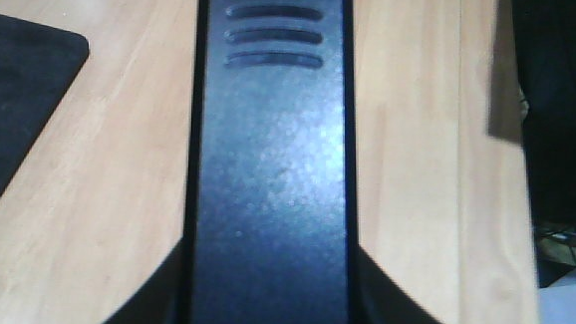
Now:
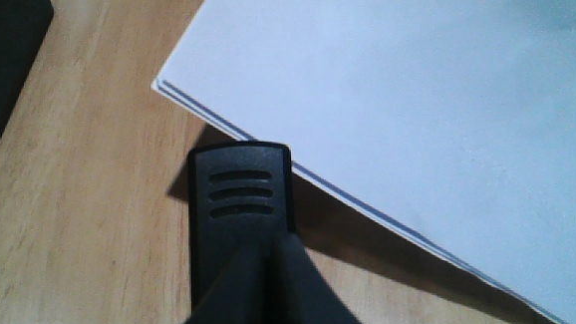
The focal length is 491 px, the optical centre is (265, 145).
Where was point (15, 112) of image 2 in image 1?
[43, 134]
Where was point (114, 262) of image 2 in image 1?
[108, 278]
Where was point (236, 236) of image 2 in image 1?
moved
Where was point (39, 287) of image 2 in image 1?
[39, 290]
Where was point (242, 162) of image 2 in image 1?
moved
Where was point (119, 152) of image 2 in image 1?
[127, 181]
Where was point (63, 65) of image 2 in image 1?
[91, 99]
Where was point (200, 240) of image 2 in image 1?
moved
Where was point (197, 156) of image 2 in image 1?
moved
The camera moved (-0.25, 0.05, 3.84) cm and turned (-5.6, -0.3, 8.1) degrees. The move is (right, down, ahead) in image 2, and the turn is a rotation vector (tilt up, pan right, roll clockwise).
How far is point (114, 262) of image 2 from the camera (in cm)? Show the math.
Match in image 1: (108, 278)
Lens distortion: small
Corrected for the turn = (108, 278) rotated by (5.6, 0.3, -8.1) degrees = (131, 248)
Disparity in x = 131 - 114 = 17 px
Pixels from centre = 131 - 265 = -134 px
Depth = (focal length * move right - pixels from centre * move ahead) / disparity = (491 * (-0.25) - (-134) * 3.84) / 17 = (-122.75 - (-514.56)) / 17 = 391.81 / 17 = 23.0 cm
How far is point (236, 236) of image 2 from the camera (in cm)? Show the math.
Match in image 1: it moved, so can't triangulate
Depth by eye ~ 13.2 cm
